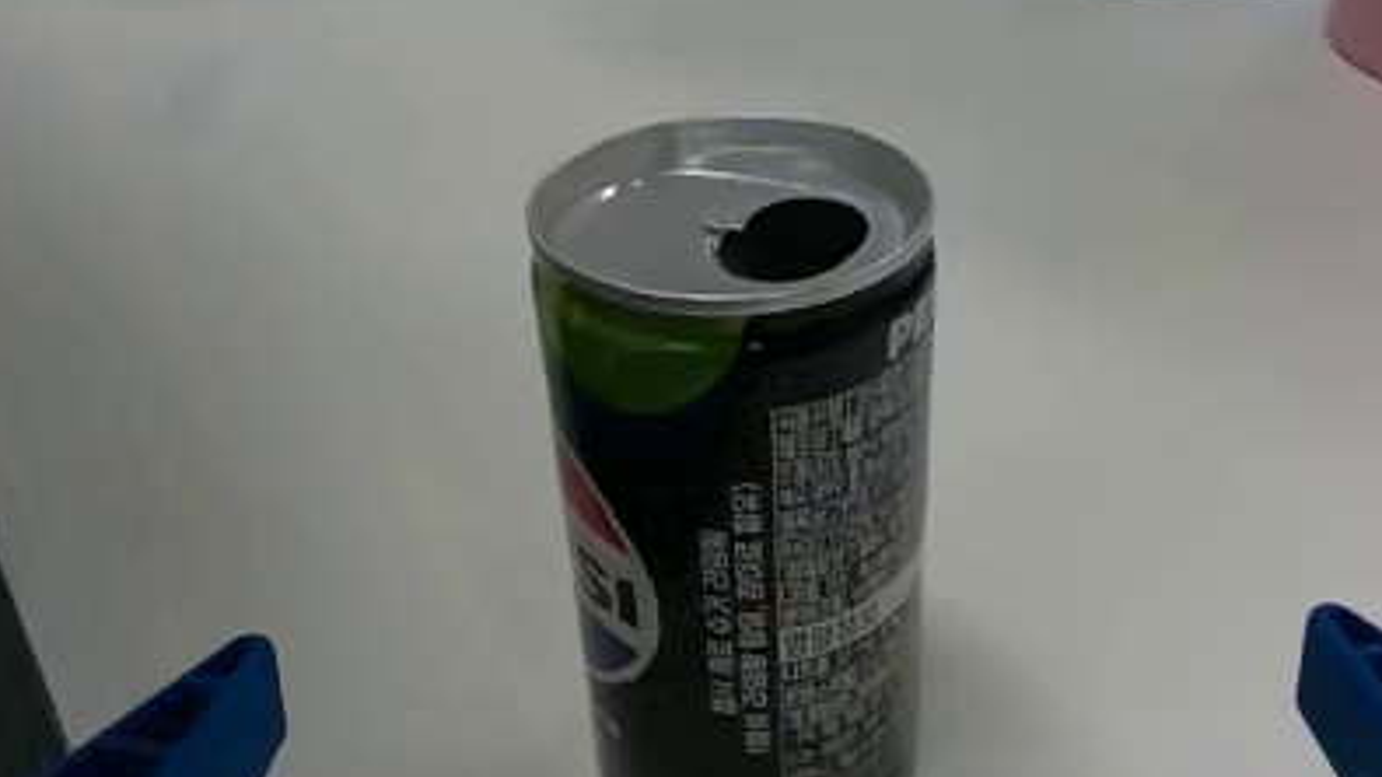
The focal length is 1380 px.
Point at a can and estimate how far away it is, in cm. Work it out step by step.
Position in the image: (736, 502)
Opposite edges: (566, 516), (924, 483)
Size in pixels = √((924 - 566)² + (516 - 483)²) = 360 px
Actual size ≈ 4.8 cm
Depth = focal length · actual size / size in pixels = 1380 · 4.8 / 360 = 18.4 cm
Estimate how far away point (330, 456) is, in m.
0.301
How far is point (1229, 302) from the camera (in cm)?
34.8
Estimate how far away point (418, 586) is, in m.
0.264
